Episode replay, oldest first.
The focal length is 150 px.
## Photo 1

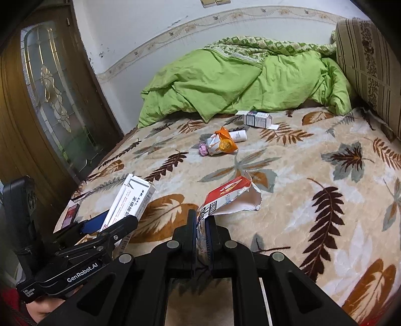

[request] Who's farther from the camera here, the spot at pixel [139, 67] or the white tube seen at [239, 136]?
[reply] The spot at pixel [139, 67]
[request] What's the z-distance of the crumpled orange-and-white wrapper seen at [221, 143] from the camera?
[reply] 13.9 inches
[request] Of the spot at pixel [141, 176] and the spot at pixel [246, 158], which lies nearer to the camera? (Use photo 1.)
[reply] The spot at pixel [246, 158]
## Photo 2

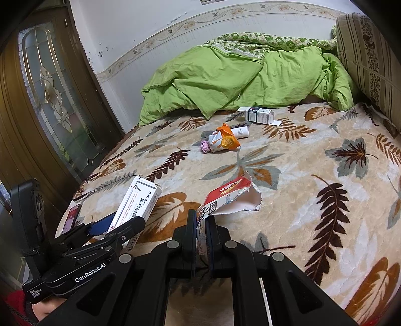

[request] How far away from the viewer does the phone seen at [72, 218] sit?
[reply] 13.8 inches
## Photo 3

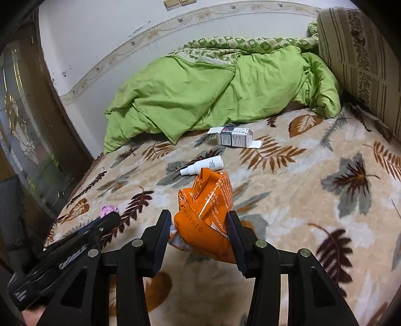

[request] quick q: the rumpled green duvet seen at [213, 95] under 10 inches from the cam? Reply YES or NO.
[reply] NO
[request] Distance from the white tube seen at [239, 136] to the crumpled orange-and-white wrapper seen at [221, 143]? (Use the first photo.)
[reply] 3.0 inches
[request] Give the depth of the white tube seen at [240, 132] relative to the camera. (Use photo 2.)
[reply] 15.1 inches
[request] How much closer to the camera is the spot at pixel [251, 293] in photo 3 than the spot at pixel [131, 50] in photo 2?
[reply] 24.8 inches
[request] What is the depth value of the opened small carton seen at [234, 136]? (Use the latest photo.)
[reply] 14.2 inches
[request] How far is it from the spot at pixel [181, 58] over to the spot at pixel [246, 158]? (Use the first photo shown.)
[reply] 27.3 inches
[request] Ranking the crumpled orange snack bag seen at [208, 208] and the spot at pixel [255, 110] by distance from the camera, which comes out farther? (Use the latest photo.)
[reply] The spot at pixel [255, 110]
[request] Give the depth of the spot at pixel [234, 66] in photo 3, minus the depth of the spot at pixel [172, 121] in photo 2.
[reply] -8.9 inches
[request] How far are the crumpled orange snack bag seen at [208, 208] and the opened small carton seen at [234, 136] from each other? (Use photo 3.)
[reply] 11.4 inches
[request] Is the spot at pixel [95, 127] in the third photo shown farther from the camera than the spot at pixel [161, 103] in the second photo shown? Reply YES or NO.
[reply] YES
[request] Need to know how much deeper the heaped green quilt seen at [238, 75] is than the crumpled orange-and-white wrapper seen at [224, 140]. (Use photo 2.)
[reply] 6.3 inches
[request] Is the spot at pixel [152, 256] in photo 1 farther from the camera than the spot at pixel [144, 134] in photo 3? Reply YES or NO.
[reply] NO
